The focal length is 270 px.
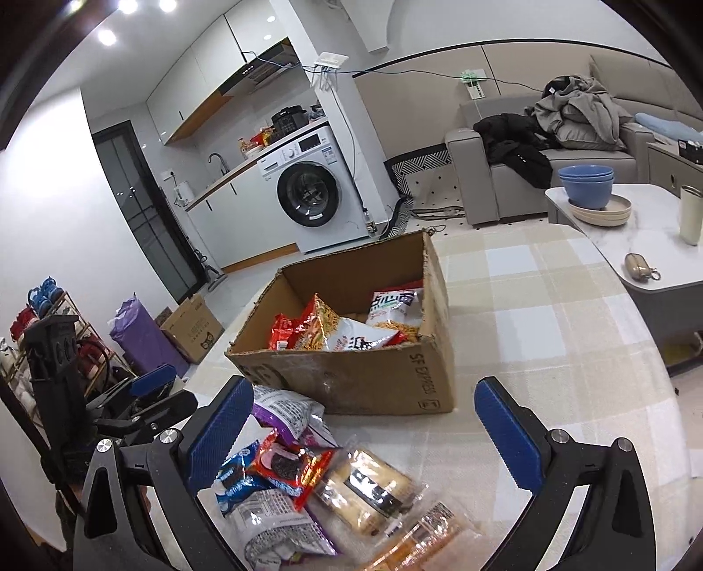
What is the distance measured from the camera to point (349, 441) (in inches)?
10.05

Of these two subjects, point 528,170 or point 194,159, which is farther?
point 194,159

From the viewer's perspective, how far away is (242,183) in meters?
2.167

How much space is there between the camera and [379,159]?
80.99 inches

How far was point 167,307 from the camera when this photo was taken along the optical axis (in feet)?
5.526

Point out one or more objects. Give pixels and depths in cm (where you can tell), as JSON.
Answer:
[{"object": "red cookie pack", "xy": [288, 466], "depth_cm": 21.7}, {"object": "white coffee table", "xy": [637, 229]}, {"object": "purple-and-silver bag", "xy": [288, 411], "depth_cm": 21.8}, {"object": "blue cookie pack", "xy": [237, 481], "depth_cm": 21.3}, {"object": "open cardboard box", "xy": [352, 382], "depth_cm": 23.4}]

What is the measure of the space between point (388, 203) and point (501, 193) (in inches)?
38.88

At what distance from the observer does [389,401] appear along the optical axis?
24.5 centimetres

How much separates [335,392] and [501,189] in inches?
63.93

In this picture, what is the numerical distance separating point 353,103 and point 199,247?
7.676ft

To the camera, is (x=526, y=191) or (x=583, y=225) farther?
(x=526, y=191)

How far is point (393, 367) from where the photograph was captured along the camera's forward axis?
0.676 ft

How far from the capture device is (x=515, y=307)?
0.315m

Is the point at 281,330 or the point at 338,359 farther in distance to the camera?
the point at 281,330

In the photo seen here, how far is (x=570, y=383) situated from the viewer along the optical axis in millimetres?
203

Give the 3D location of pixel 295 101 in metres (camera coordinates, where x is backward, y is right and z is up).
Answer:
(-1.921, -0.637, 1.889)

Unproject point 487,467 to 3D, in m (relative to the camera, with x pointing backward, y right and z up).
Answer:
(-0.184, 0.108, -0.142)

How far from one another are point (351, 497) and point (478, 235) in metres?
0.494
